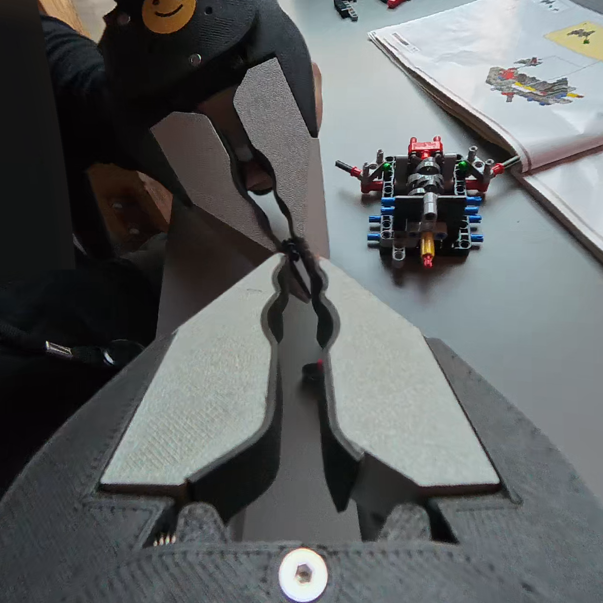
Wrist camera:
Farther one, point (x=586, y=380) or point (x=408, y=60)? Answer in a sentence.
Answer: Point (x=408, y=60) is the farther one.
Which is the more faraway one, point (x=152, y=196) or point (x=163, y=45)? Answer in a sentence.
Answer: Point (x=152, y=196) sits farther back.
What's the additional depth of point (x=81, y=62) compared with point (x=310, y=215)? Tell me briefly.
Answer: Just about 14.3 cm.
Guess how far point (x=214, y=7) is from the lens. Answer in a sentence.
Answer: The depth is 17.3 cm.
